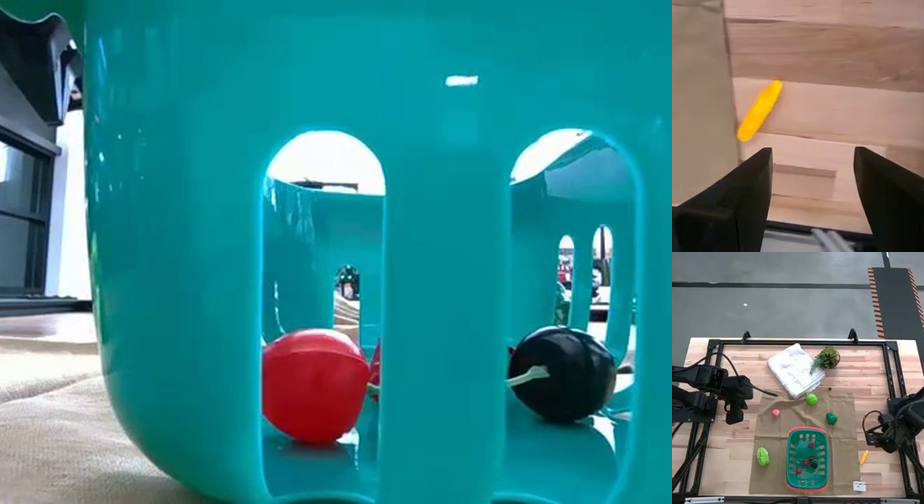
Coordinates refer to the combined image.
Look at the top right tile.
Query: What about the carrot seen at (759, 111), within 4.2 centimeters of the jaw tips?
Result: nope
